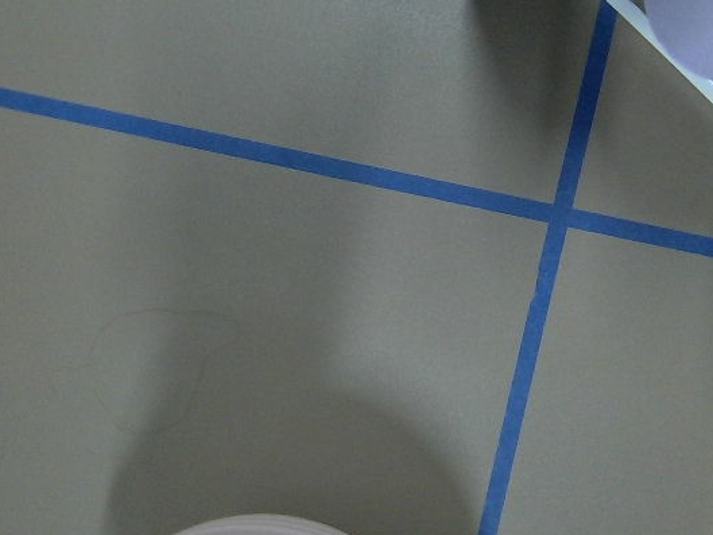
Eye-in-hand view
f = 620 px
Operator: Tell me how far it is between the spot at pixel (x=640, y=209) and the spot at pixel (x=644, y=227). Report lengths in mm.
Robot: 9
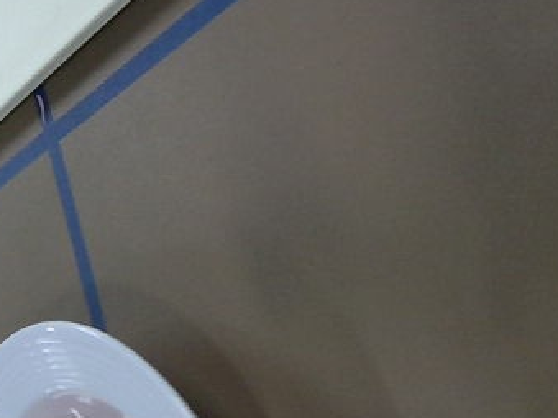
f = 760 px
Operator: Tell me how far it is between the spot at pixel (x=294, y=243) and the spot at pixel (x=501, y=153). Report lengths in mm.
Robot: 83
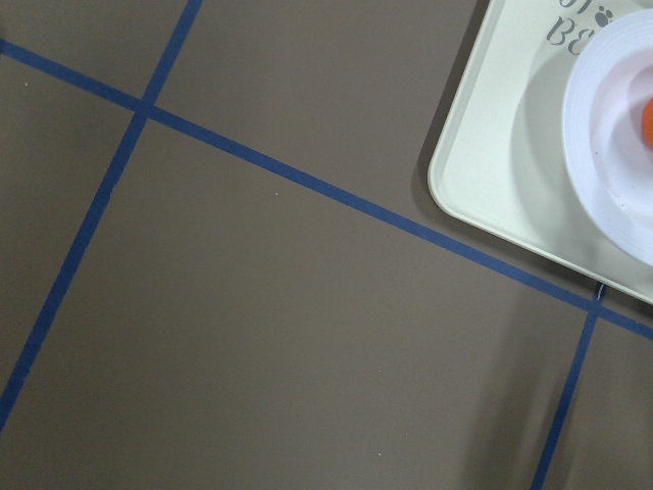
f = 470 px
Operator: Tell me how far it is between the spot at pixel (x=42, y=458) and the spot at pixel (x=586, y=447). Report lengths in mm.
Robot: 416
